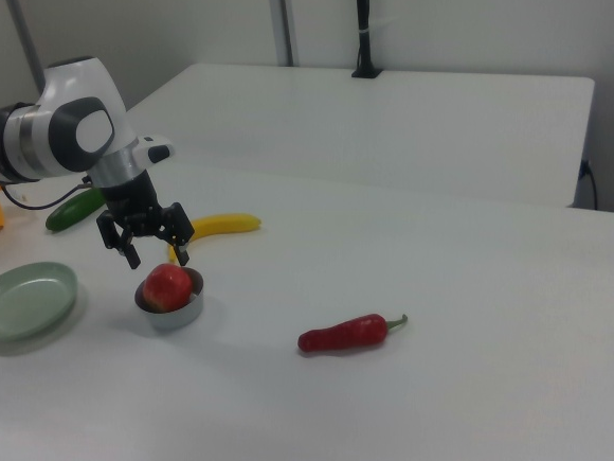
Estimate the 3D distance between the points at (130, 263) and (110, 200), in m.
0.139
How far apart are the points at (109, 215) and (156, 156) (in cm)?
14.0
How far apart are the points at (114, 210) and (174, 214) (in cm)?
8.7
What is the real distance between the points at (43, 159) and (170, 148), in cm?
20.1
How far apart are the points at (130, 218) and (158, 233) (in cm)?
5.0
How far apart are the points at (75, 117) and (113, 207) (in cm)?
18.3
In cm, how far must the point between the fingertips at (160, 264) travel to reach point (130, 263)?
4.9
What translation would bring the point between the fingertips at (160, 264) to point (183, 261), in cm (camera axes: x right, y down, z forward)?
4.2, -0.8, -2.8
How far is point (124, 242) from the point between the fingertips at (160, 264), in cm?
6.9
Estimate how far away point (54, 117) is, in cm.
79.4
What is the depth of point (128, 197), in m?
0.937
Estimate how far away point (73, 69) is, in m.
0.842
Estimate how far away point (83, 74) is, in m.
0.848
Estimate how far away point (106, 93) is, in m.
0.875
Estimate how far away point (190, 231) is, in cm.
98.9
